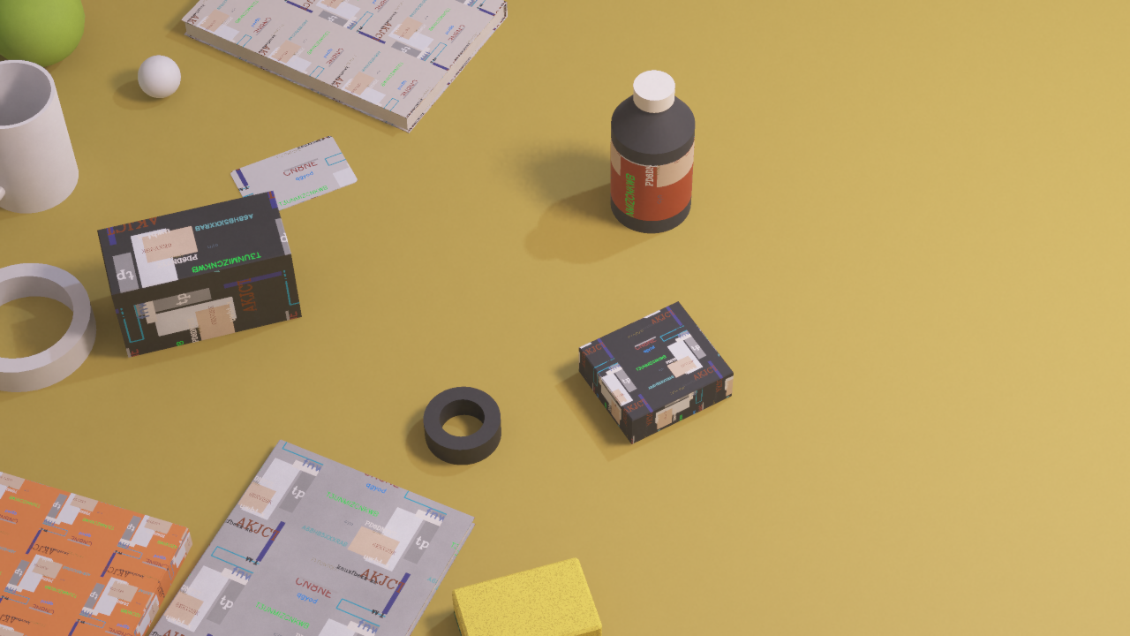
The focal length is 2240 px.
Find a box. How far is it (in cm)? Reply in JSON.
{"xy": [199, 273], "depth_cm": 158.4}
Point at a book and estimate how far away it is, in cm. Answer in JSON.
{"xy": [355, 46], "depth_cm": 180.1}
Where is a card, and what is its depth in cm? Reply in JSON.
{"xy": [297, 173], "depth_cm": 174.0}
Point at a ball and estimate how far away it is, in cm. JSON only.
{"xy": [159, 76], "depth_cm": 176.6}
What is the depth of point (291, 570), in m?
1.510
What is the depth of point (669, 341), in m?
1.599
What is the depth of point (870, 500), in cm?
155.0
